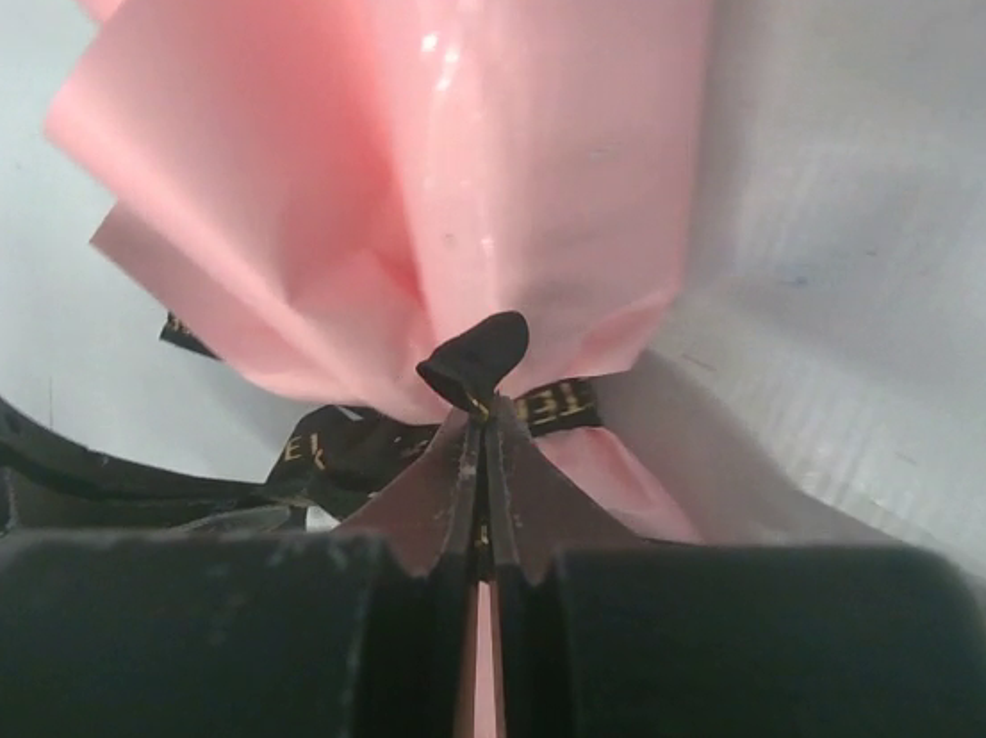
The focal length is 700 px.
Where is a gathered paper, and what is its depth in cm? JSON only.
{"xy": [507, 123], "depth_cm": 13.8}
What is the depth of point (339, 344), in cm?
17.1
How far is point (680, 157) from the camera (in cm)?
15.4
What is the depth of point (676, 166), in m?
0.155
